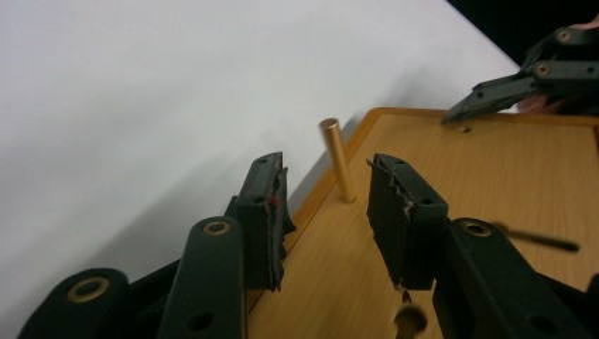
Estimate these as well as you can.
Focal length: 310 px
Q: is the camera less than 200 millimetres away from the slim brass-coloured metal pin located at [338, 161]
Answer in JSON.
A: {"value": true}
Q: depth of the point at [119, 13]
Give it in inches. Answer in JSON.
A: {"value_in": 6.5}
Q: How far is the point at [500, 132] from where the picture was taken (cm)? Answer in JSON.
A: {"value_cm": 14.9}
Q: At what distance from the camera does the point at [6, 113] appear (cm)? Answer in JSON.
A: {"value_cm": 12.0}
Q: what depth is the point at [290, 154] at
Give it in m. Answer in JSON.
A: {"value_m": 0.173}
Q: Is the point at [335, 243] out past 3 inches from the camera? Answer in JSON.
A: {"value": true}
